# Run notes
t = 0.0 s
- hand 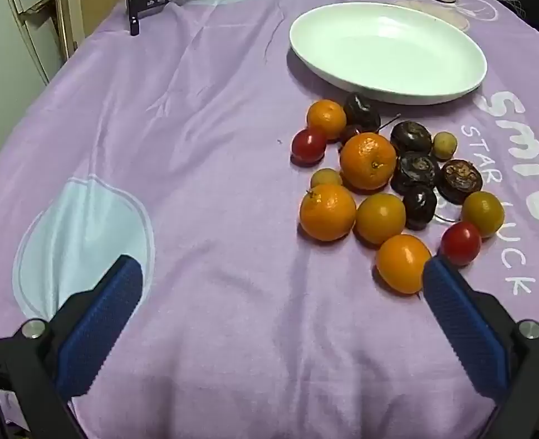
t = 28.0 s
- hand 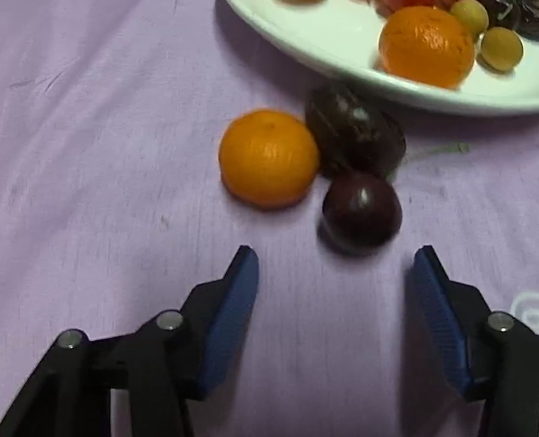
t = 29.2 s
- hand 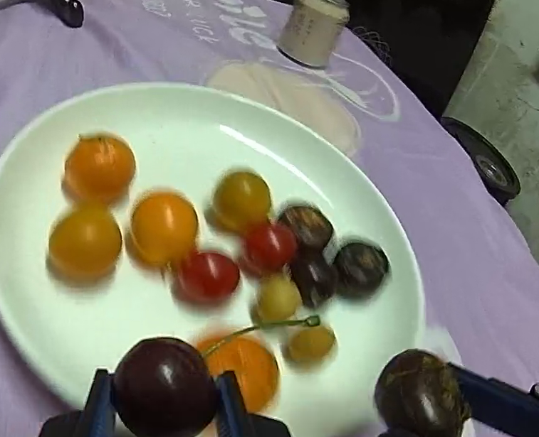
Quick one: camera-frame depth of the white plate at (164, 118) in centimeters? approx. 30.0 centimeters
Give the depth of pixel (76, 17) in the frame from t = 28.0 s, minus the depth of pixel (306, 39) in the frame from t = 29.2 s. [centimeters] -28.2 centimeters
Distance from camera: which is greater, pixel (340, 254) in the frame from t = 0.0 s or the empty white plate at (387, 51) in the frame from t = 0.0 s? the empty white plate at (387, 51) in the frame from t = 0.0 s
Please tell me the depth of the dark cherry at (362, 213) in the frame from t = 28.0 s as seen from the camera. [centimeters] approx. 11.4 centimeters
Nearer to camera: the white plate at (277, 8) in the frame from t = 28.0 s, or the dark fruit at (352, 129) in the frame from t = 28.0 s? the dark fruit
